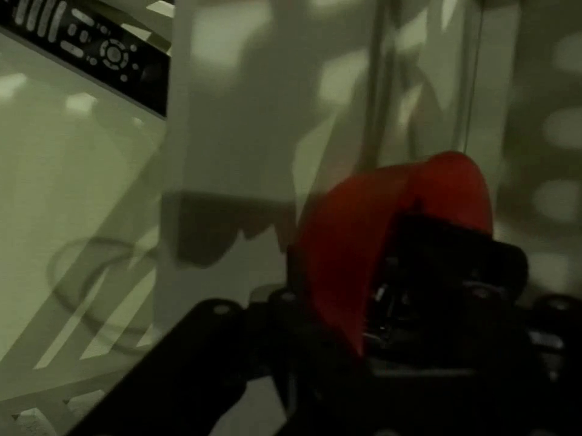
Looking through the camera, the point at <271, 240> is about 19 centimetres away.
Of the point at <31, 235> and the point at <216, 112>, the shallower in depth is the point at <216, 112>.
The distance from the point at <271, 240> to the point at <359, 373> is 11 centimetres.
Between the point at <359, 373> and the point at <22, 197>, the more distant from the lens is the point at <22, 197>.
